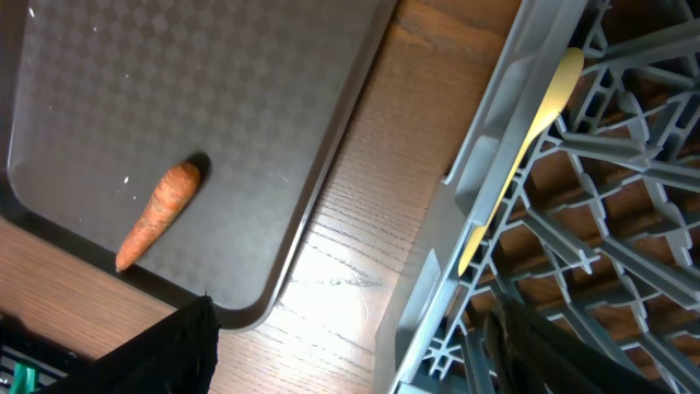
### To slide the orange carrot to the nearest side edge of the photo, which way should it move, left or right?
left

### For someone facing the lens head-on, which arm, left or right, could reach the orange carrot without crossing their body?
right

